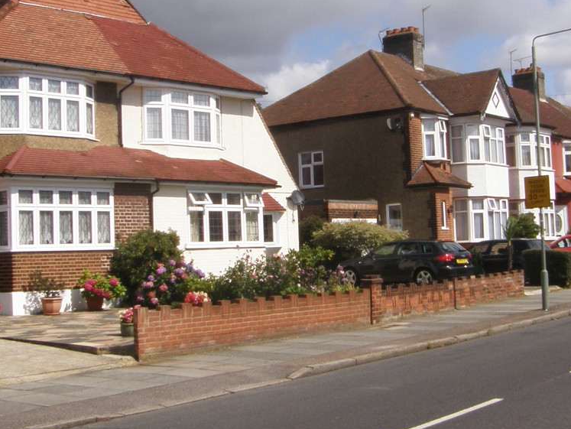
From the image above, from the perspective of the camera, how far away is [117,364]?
14.3m

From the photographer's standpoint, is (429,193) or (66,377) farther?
(429,193)

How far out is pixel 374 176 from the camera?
37.9 metres

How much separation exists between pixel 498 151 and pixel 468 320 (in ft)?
74.7

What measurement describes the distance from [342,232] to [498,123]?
1343 centimetres

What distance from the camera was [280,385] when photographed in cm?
1213

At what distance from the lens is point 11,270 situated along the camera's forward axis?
21494 mm

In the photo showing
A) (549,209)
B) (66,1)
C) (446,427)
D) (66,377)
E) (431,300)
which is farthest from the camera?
(549,209)

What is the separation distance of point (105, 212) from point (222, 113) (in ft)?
20.7

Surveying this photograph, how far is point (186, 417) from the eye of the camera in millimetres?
10112

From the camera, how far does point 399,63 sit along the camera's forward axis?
138ft

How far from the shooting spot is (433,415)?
30.2 feet

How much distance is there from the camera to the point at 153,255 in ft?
75.2

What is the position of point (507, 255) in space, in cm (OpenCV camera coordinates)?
(760, 138, 2978)

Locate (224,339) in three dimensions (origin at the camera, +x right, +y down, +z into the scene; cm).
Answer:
(-107, 219, 1581)

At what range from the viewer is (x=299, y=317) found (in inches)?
685

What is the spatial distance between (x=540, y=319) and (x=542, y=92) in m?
39.4

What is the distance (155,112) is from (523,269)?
1291cm

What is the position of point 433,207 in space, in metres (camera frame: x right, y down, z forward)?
(6.08, -0.29, 35.99)

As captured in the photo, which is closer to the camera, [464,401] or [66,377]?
[464,401]

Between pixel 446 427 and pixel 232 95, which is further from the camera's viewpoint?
pixel 232 95

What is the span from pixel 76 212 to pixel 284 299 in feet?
25.8

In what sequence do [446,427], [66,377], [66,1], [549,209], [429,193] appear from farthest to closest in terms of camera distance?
[549,209]
[429,193]
[66,1]
[66,377]
[446,427]
